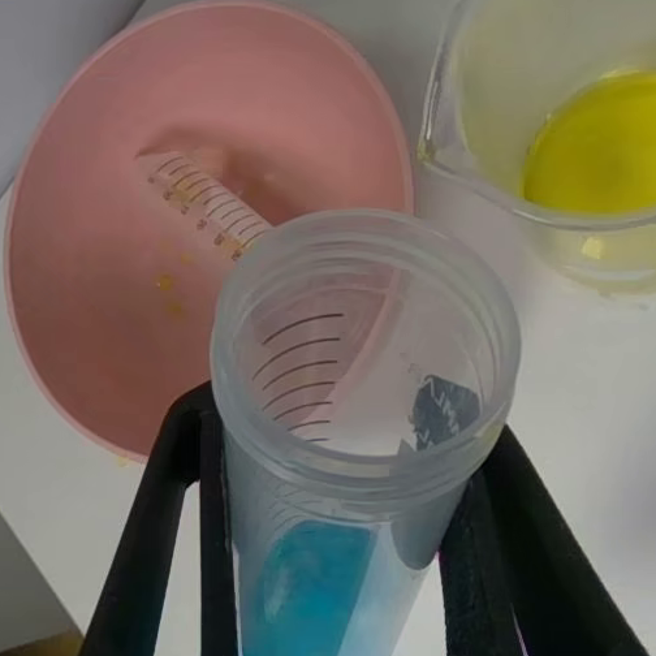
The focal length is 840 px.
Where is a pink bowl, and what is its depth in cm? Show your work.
Position in the image: (227, 83)
Opposite edges: (21, 345), (348, 43)
Size in the image = sqrt((348 - 21)**2 + (345 - 43)**2) = 445 px
True size ~ 15.0 cm
Distance = focal length * true size / size in the image = 840 * 15.0 / 445 = 28.3 cm
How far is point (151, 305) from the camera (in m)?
0.342
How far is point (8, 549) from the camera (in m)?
0.719
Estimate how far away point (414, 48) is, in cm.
32.0
